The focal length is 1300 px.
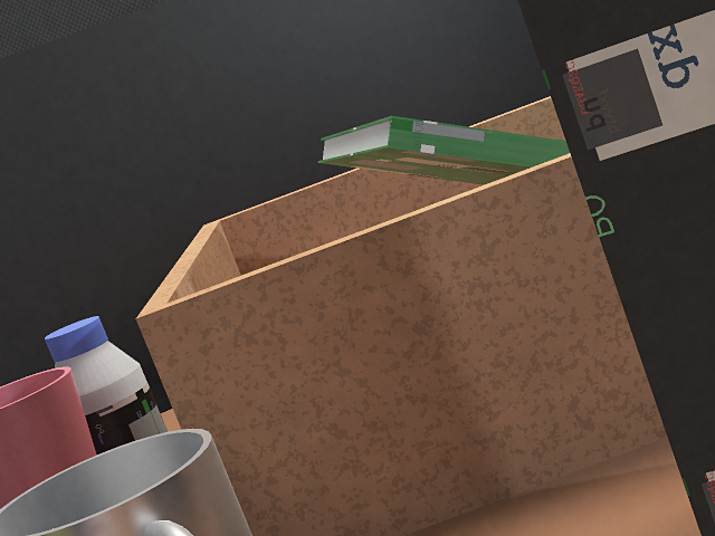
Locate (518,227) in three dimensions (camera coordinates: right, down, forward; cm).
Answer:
(6.3, -1.6, 50.2)

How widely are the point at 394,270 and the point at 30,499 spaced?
160 mm

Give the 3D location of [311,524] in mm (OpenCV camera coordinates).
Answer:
(-18, 102, 518)

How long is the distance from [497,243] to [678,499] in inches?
4.67

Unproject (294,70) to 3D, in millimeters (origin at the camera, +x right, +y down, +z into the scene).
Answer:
(-54, -170, 1119)

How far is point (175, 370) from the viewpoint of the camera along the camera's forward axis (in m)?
0.506

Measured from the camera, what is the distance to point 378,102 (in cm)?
114.0

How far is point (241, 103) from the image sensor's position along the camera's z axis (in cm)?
111.0

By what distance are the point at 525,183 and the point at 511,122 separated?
29.1 centimetres

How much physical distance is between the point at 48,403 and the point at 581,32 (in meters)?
0.397

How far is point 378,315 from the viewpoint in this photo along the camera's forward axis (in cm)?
50.6

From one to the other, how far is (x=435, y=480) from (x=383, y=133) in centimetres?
14.7

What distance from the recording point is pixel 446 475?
51.6cm

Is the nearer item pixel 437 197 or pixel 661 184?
pixel 661 184

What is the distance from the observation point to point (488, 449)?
1.690 ft

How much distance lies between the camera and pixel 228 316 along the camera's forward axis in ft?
1.653

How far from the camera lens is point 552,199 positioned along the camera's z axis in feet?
1.642

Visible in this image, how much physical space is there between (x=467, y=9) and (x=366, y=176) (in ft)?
1.370

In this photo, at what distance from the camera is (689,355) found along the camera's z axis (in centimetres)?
28.1

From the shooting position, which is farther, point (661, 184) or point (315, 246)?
point (315, 246)
